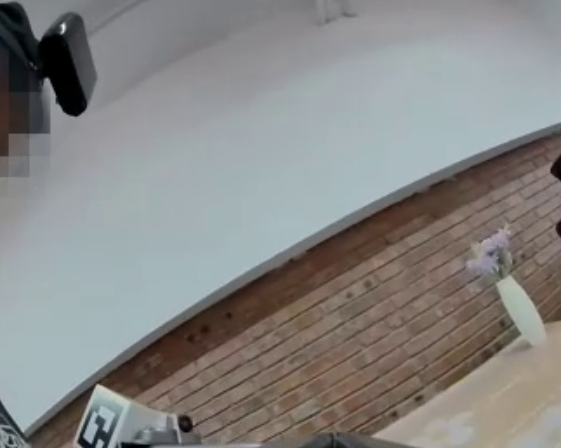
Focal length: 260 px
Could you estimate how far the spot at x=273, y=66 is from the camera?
148.2 cm
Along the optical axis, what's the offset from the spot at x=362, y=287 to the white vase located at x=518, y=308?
-44.5 cm
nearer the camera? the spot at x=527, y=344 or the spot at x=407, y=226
the spot at x=527, y=344
